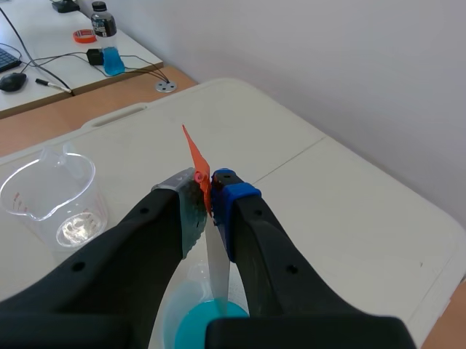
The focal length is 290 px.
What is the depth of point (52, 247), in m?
0.322
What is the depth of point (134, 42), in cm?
114.1
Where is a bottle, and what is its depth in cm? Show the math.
Location: (104, 25)
Edges: (97, 40), (115, 35)
Size in pixels = √((115 - 97)² + (40 - 35)²) = 19 px
Actual size ≈ 6.1 cm
Depth = focal length × actual size / size in pixels = 290 × 6.1 / 19 = 93.1 cm
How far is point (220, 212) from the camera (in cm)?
11.2
